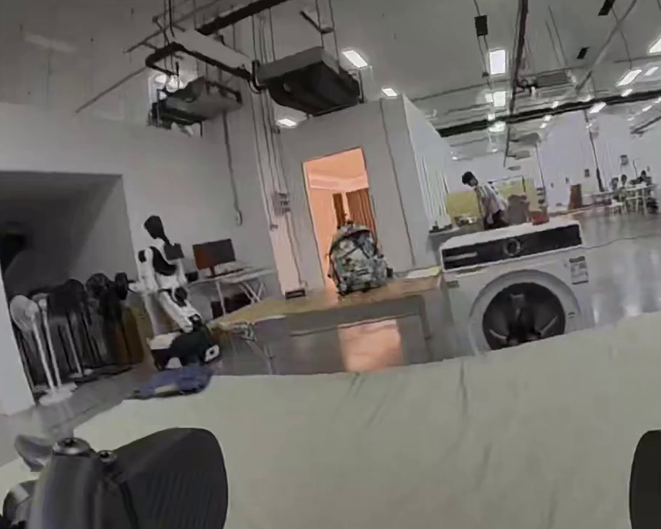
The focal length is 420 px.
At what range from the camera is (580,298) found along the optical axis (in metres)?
1.431

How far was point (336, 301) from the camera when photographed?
1650 millimetres

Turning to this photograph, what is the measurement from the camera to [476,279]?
5.143ft

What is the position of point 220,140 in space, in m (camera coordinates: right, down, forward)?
(-1.932, -2.055, 6.800)

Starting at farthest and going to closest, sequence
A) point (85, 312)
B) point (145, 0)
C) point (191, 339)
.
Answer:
point (145, 0), point (85, 312), point (191, 339)

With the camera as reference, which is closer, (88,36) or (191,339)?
(191,339)

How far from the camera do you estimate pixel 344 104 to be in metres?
6.610

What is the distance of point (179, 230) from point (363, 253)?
4.809m

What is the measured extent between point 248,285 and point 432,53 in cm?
621.7

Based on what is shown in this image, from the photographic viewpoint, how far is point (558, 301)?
4.849 ft

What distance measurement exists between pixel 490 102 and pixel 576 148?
2.134 metres

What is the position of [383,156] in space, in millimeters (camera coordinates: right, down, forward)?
(831, -1760, 6575)

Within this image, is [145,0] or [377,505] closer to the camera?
[377,505]

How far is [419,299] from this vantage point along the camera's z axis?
5.078 ft

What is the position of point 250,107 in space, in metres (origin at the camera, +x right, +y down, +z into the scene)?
(-1.407, -2.541, 6.571)

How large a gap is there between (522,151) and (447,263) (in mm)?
6868

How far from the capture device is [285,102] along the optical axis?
6.111 m

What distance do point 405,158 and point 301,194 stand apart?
1895 mm

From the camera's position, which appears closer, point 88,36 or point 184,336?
point 184,336

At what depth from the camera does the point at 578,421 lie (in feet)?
1.960

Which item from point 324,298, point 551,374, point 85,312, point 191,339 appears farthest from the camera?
point 85,312

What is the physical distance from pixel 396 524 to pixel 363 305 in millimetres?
1042

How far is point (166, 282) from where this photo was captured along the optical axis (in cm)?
410.8
